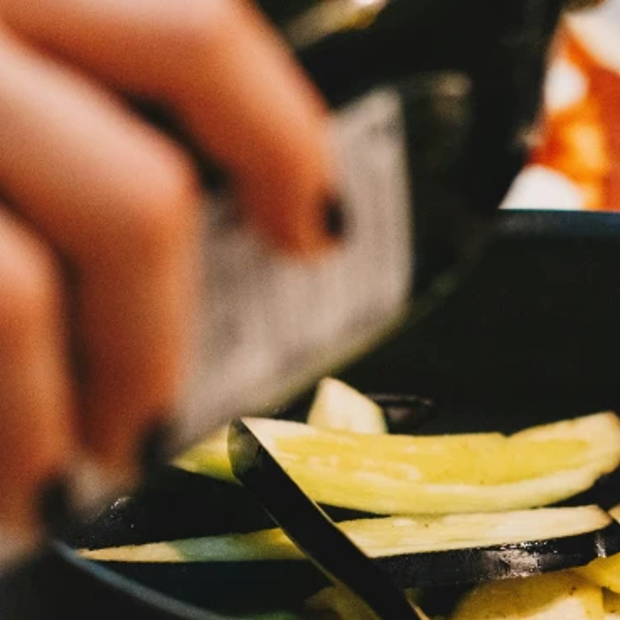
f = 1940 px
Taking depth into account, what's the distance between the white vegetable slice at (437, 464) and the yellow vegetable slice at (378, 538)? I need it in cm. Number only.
3.9
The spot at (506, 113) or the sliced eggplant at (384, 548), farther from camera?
sliced eggplant at (384, 548)
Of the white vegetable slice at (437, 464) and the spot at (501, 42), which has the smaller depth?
spot at (501, 42)
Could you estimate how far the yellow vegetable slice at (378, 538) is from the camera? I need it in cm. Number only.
38.7
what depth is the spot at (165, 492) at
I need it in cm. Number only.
40.7
